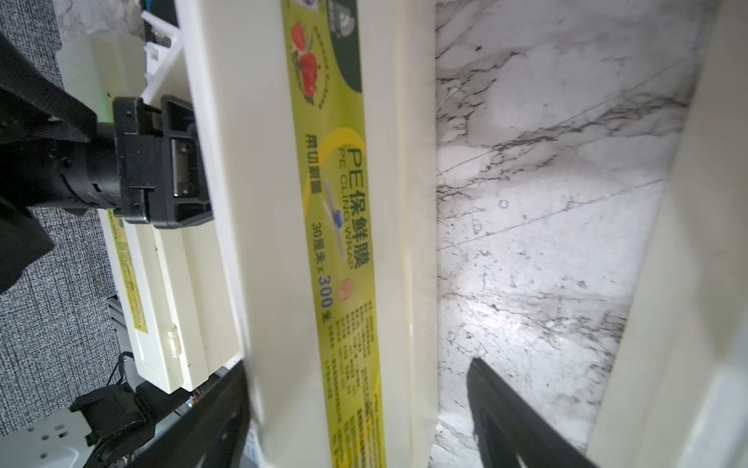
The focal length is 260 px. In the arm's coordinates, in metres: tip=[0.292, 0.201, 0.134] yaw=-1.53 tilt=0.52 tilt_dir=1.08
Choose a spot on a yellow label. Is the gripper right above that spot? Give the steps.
Yellow label: at (128, 278)
Going straight down, the gripper lands at: (438, 267)
Gap right in the image ≈ -0.299 m
Gap up in the image ≈ -0.035 m
Image right, in the arm's axes = (cos(yaw), sin(yaw)) = (cos(-1.53), sin(-1.53)) = (0.041, -0.999)
Image up, in the arm's axes = (-sin(yaw), cos(yaw)) = (0.999, 0.041)
Move = gap right × image right + gap up × image up = -0.299 × (0.041, -0.999) + (-0.035) × (0.999, 0.041) = (-0.047, 0.297) m
Target = tip + move = (0.292, 0.201) + (-0.047, 0.297) = (0.245, 0.498) m
Distance to move = √((-0.047)² + 0.297²) = 0.301 m
Lined up (within 0.02 m)? 0.301 ≥ 0.02, so no
